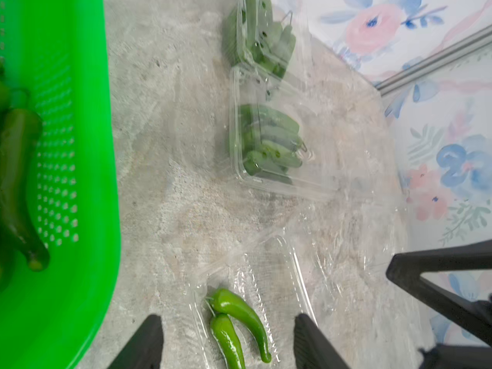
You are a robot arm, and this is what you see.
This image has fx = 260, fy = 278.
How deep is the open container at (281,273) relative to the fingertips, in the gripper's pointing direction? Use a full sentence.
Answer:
The forward distance from the fingertips along the tool axis to the open container at (281,273) is 18.3 centimetres.
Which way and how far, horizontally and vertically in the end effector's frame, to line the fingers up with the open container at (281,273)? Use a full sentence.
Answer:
To line the gripper up with the open container at (281,273) in its own frame, it should move 6.7 centimetres right and 16.6 centimetres down.
